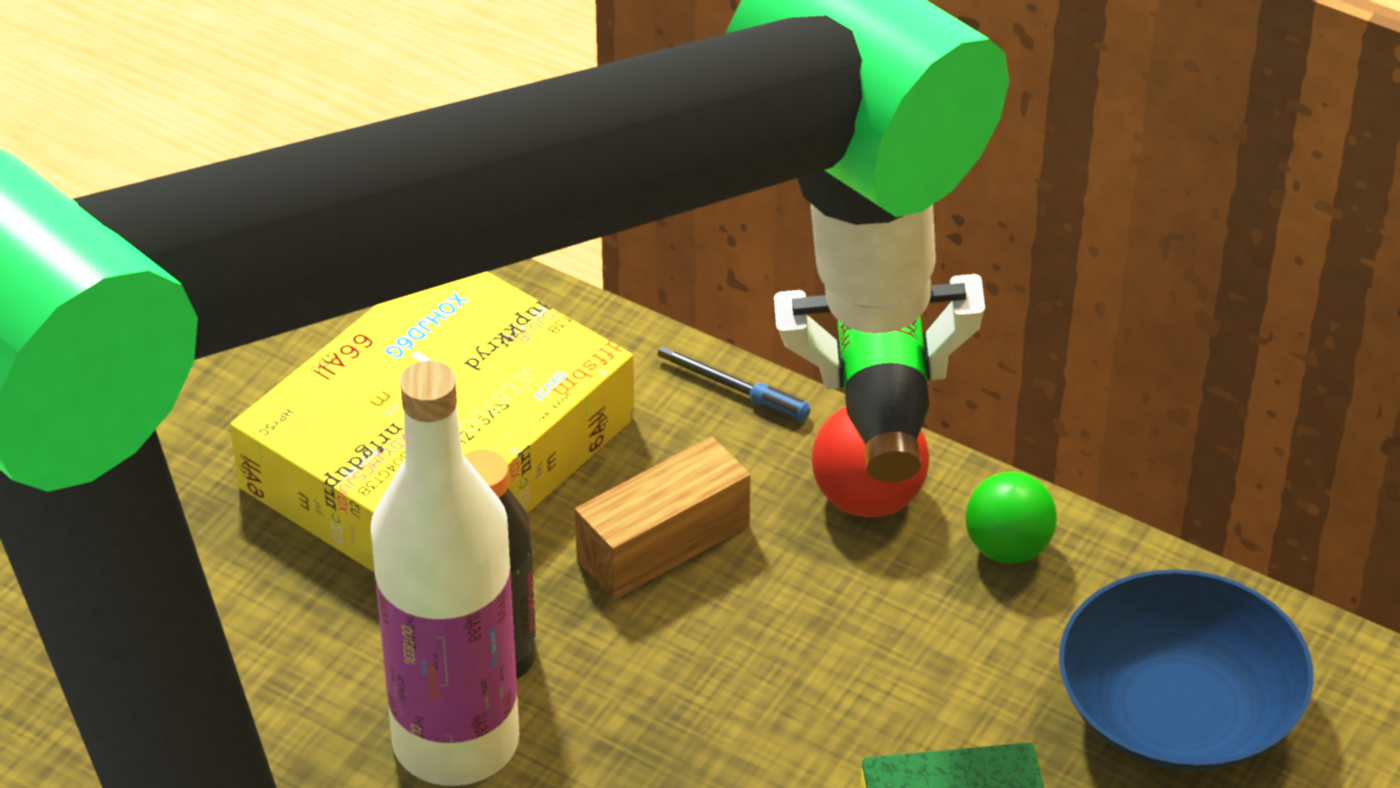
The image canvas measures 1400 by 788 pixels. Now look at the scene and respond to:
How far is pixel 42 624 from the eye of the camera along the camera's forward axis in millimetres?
1491

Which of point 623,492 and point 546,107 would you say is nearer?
point 546,107

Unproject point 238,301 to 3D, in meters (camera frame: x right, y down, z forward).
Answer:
(-0.189, -0.038, 1.410)

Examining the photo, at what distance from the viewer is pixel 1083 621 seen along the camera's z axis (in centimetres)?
206.4

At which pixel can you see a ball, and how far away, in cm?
(1011, 517), 210.3 cm

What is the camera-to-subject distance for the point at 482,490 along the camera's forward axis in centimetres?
189.2

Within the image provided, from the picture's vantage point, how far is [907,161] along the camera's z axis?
5.579 ft

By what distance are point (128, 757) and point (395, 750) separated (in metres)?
0.485

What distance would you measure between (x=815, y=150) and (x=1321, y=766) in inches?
23.09

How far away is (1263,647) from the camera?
81.42 inches

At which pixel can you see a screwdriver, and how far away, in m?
(755, 392), 2.228 m

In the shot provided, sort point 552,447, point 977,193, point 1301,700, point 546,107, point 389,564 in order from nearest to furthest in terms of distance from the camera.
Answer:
point 546,107, point 389,564, point 1301,700, point 552,447, point 977,193

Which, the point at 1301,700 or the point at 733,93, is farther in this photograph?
the point at 1301,700

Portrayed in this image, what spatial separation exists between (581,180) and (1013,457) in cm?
124.5

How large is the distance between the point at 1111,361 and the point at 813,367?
0.968 ft

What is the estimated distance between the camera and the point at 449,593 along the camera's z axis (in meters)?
1.898

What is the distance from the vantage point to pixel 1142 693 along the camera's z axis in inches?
81.26

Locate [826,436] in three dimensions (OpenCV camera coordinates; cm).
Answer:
(7.9, 2.6, 214.0)

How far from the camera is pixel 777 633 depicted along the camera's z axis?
82.75 inches
